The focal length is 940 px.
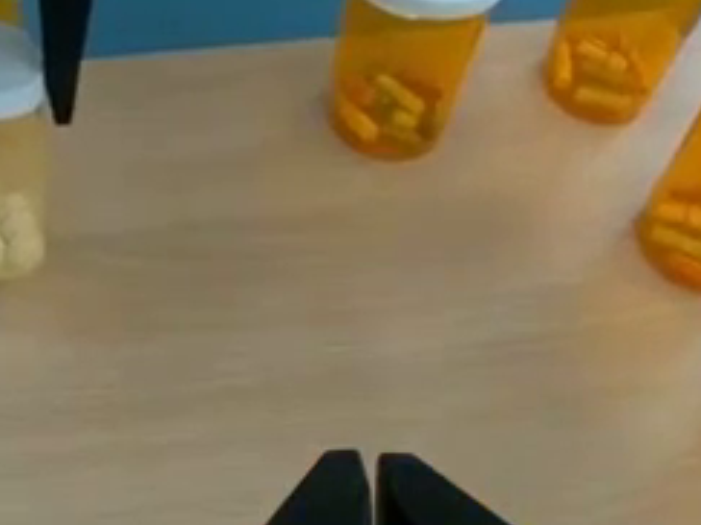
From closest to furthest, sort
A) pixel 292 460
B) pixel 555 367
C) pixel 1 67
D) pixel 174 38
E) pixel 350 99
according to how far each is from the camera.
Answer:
1. pixel 1 67
2. pixel 292 460
3. pixel 555 367
4. pixel 350 99
5. pixel 174 38

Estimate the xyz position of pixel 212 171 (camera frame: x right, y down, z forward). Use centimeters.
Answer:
(-4.3, -2.8, 29.0)

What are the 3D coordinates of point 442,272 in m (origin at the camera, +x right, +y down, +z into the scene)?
(0.027, 0.003, 0.281)

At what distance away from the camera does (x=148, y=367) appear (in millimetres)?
248

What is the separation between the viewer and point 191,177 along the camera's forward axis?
11.34 inches

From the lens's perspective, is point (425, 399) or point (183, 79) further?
point (183, 79)

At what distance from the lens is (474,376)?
262 mm

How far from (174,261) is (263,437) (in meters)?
0.06

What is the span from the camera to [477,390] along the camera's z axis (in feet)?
0.85

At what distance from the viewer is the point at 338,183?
0.967ft

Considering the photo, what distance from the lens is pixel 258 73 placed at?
1.039 ft

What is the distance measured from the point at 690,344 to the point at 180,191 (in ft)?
0.52

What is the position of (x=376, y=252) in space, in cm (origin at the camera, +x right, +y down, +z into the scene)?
(0.7, -0.3, 28.1)

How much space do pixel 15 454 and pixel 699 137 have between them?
0.20m

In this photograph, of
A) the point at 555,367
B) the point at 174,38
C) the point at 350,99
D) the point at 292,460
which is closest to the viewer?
the point at 292,460

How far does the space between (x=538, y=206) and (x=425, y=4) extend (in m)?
0.08

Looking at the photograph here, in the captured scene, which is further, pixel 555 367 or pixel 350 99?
pixel 350 99

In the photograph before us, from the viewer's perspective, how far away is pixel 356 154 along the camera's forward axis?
0.993ft

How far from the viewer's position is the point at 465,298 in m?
0.28

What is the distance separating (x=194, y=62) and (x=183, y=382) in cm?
12.0

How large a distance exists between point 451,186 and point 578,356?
0.223 feet

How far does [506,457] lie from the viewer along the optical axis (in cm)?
24.9

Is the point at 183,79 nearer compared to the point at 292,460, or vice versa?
the point at 292,460
